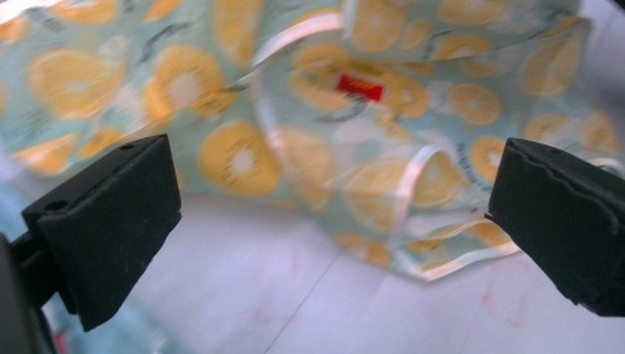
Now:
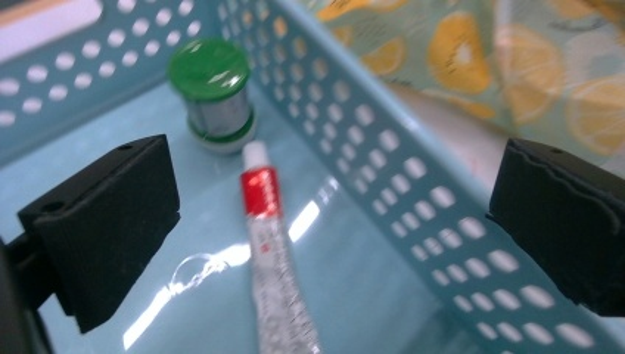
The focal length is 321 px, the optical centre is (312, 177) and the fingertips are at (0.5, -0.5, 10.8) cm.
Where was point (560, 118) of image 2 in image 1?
[343, 206]
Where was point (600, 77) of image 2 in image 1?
[365, 163]
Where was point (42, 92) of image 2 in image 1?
out of view
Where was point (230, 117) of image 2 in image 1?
out of view
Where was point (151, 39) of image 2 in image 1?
out of view
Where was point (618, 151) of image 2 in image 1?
[393, 229]
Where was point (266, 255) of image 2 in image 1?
out of view
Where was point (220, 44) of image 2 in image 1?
out of view
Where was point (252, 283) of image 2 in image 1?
out of view
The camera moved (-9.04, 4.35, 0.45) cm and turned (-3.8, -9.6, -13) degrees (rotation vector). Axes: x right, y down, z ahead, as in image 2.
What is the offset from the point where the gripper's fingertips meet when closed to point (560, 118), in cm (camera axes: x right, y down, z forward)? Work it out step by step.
Same point in image 1: (343, 206)
Lens distortion: small
Corrected for the turn = (343, 206) rotated by (3.8, 9.6, 13) degrees = (393, 198)
Shift in x = 393 - 560 = -167 px
Pixels from centre = 393 - 312 = 81 px
Depth = (focal length * move right - pixels from centre * move ahead) / shift = (321 * (-9.04) - 81 * 0.45) / (-167) = (-2901.84 - 36.45) / (-167) = -2938.29 / (-167) = 17.6 cm
Right of the camera: about 13.8 cm
Down from the camera: about -3.2 cm
Offset = (right, down, depth) - fingertips = (13.8, -3.2, 17.6) - (0.5, -0.5, 10.8) = (13.3, -2.7, 6.8) cm
Between the fingers? no
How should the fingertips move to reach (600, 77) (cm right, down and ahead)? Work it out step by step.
Same point in image 1: (365, 163)
Lens distortion: small
Corrected for the turn = (365, 163) rotated by (3.8, 9.6, 13) degrees = (427, 160)
Shift in x = 427 - 600 = -173 px
Pixels from centre = 427 - 312 = 115 px
Depth = (focal length * move right - pixels from centre * move ahead) / shift = (321 * (-9.04) - 115 * 0.45) / (-173) = (-2901.84 - 51.75) / (-173) = -2953.59 / (-173) = 17.1 cm
Right of the camera: about 15.5 cm
Down from the camera: about -5.4 cm
Offset = (right, down, depth) - fingertips = (15.5, -5.4, 17.1) - (0.5, -0.5, 10.8) = (15.0, -4.9, 6.3) cm
Between the fingers? no
